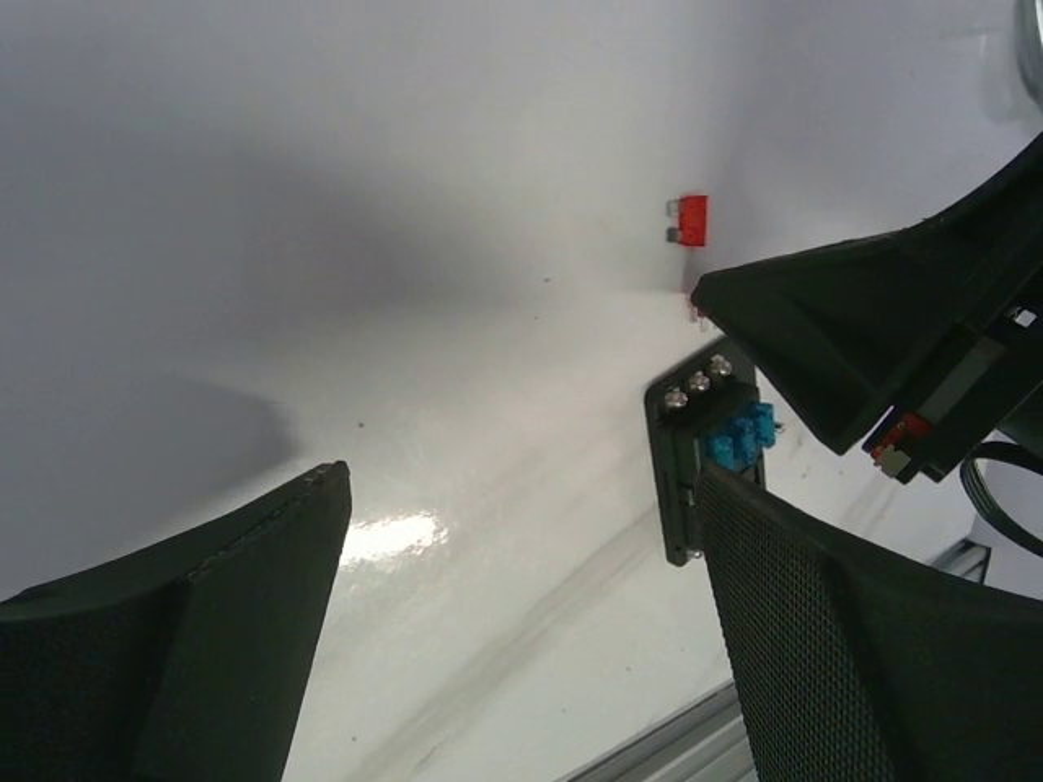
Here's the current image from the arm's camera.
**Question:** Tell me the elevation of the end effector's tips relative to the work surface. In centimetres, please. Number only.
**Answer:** 3.7

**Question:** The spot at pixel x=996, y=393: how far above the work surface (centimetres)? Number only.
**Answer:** 10.8

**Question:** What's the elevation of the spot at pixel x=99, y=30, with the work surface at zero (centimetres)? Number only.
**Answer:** 0.0

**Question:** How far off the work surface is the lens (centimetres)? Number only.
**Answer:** 14.9

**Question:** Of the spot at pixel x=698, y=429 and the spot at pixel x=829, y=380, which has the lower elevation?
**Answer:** spot at pixel x=698, y=429

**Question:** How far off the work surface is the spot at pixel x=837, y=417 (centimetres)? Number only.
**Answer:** 6.8

